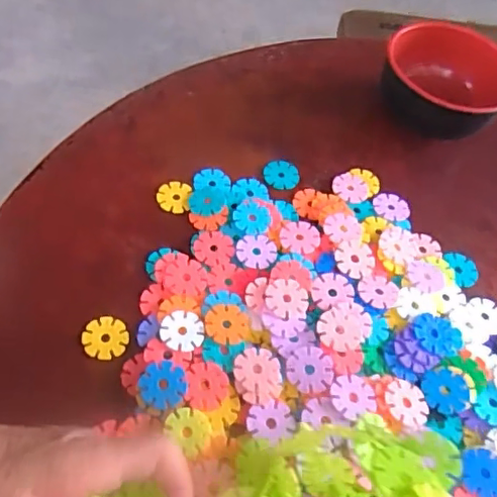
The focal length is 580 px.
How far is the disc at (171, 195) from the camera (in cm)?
49.1
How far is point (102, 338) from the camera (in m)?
0.41
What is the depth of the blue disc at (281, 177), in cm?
52.2
